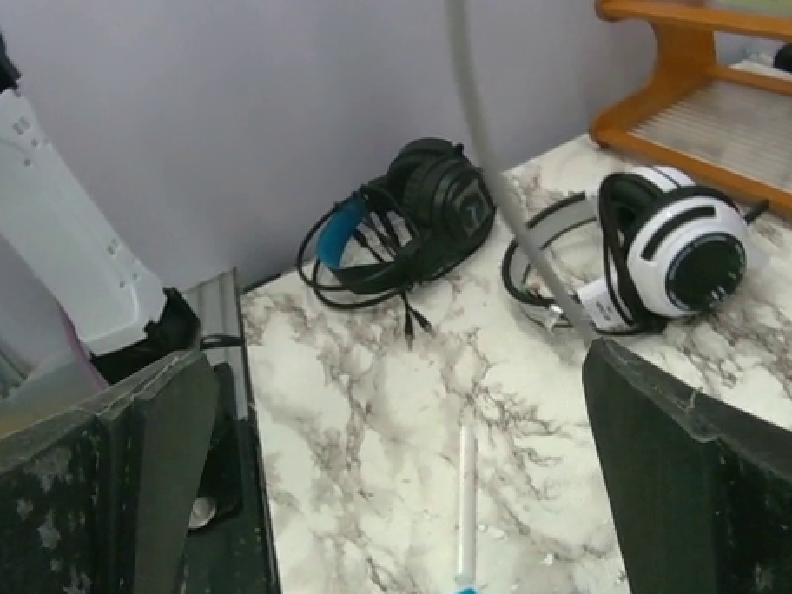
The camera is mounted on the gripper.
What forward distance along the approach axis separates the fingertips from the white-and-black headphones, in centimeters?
25.6 cm
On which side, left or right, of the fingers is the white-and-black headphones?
right
